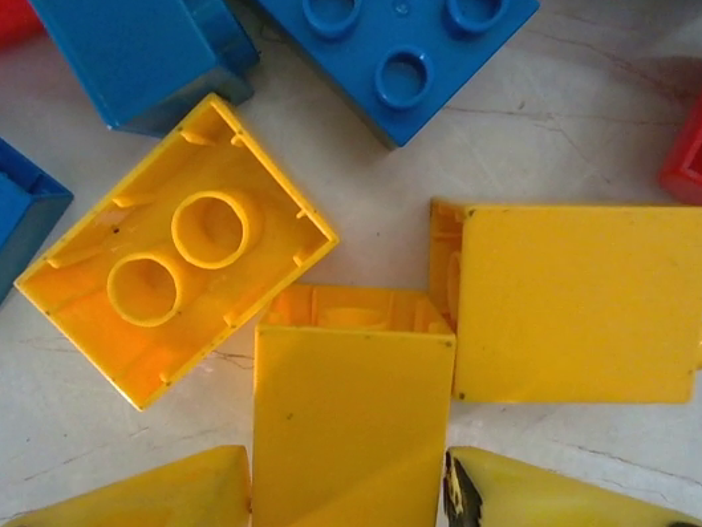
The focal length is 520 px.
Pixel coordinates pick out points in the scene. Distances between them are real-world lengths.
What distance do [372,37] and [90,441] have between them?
10.5 cm

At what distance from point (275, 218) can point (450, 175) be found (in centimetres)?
3.7

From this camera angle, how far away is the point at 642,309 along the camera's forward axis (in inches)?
3.17

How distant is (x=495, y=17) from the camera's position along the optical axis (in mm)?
82

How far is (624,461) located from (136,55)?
0.422 ft

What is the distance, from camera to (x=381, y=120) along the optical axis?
0.287ft

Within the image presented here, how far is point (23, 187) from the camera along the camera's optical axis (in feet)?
0.31

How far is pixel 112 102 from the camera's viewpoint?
0.07m

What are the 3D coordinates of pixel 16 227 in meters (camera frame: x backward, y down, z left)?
(-0.095, -0.007, 0.062)

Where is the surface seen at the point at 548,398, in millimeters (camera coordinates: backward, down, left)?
(-83, 22, -32)

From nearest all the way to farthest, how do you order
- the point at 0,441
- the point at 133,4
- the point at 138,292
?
the point at 133,4, the point at 138,292, the point at 0,441

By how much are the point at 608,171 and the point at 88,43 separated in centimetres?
9.7

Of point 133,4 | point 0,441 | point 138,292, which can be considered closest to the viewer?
point 133,4

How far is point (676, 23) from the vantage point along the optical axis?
0.10 meters

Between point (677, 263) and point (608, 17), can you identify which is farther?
point (608, 17)

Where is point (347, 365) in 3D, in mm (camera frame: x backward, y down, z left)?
(-82, 16, 1)

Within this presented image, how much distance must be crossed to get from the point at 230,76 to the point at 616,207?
6.3 centimetres

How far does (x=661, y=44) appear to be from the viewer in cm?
10.4

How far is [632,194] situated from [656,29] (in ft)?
0.10

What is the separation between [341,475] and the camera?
0.278 feet

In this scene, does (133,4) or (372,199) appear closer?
(133,4)

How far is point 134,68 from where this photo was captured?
0.07m
